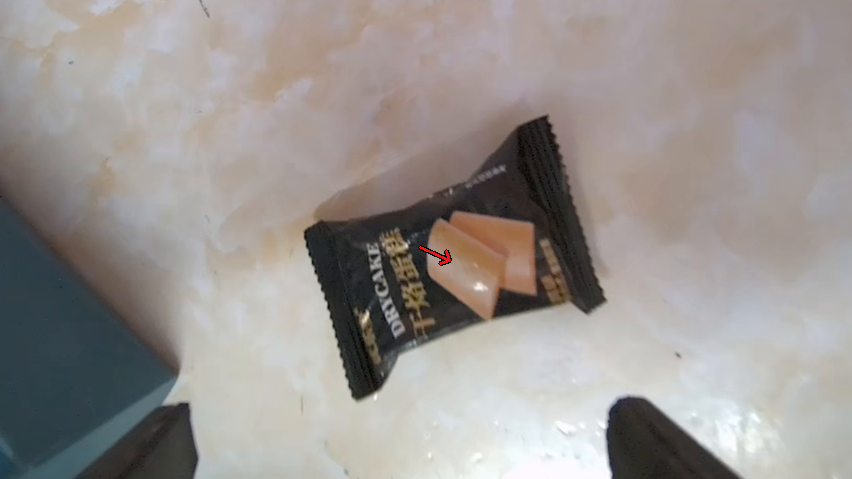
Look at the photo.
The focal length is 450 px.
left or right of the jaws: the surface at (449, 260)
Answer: right
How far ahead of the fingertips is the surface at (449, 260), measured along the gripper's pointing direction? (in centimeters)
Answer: 4.6
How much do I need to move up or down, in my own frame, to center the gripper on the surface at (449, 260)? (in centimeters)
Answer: up by 1.1
